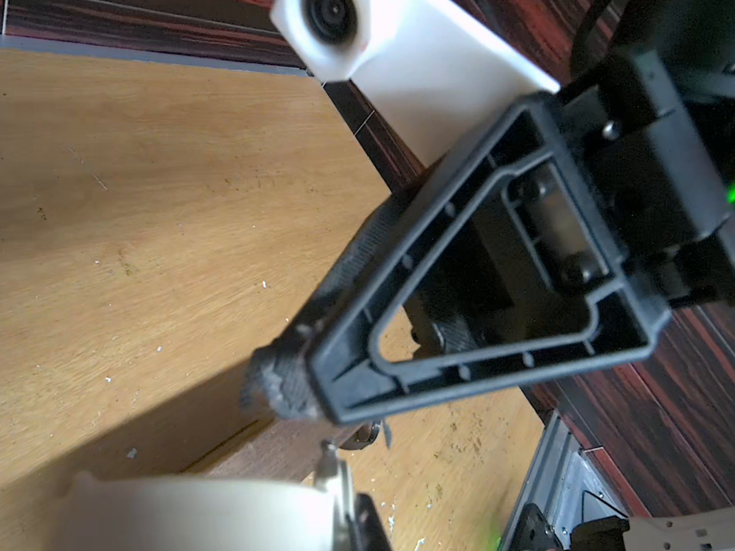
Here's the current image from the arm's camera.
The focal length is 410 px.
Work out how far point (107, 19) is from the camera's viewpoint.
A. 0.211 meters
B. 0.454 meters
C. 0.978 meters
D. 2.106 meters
B
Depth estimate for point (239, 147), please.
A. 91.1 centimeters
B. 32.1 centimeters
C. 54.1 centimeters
C
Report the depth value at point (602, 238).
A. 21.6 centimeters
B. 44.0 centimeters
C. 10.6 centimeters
C
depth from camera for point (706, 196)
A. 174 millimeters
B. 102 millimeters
B
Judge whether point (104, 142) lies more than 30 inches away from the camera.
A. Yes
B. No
B
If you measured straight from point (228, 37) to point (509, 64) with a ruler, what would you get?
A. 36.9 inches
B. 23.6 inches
B
